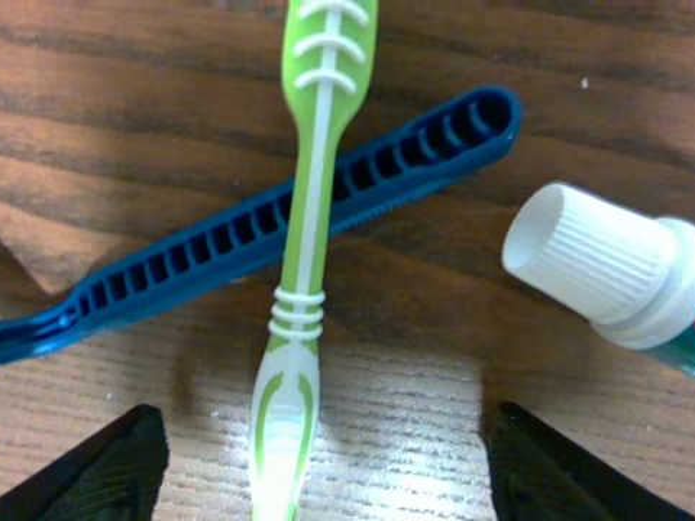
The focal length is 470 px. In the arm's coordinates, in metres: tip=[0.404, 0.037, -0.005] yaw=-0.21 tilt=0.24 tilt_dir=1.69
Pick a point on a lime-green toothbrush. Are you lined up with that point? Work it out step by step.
Lime-green toothbrush: pixel (329, 45)
Going straight down, the gripper lands at: (310, 427)
Offset right in the picture ≈ 0.003 m
Offset up in the picture ≈ 0.071 m
Picture right, in the arm's axes = (cos(yaw), sin(yaw)) = (cos(-0.21), sin(-0.21)) = (0.978, -0.208)
Picture up, in the arm's axes = (-sin(yaw), cos(yaw)) = (0.208, 0.978)
Move = offset right × picture right + offset up × picture up = 0.003 × (0.978, -0.208) + 0.071 × (0.208, 0.978) = (0.018, 0.069) m
New position = tip + move = (0.404, 0.037) + (0.018, 0.069) = (0.422, 0.106) m
Distance to move = √(0.018² + 0.069²) = 0.071 m
Lined up (within 0.02 m)? 0.071 ≥ 0.02, so no
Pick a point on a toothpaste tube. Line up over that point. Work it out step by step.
Toothpaste tube: pixel (674, 294)
Going straight down, the gripper lands at: (310, 427)
Offset right in the picture ≈ 0.053 m
Offset up in the picture ≈ 0.036 m
Picture right, in the arm's axes = (cos(yaw), sin(yaw)) = (cos(-0.21), sin(-0.21)) = (0.978, -0.208)
Picture up, in the arm's axes = (-sin(yaw), cos(yaw)) = (0.208, 0.978)
Move = offset right × picture right + offset up × picture up = 0.053 × (0.978, -0.208) + 0.036 × (0.208, 0.978) = (0.059, 0.024) m
New position = tip + move = (0.404, 0.037) + (0.059, 0.024) = (0.463, 0.061) m
Distance to move = √(0.059² + 0.024²) = 0.064 m
Already lined up (within 0.02 m)? 0.064 ≥ 0.02, so no
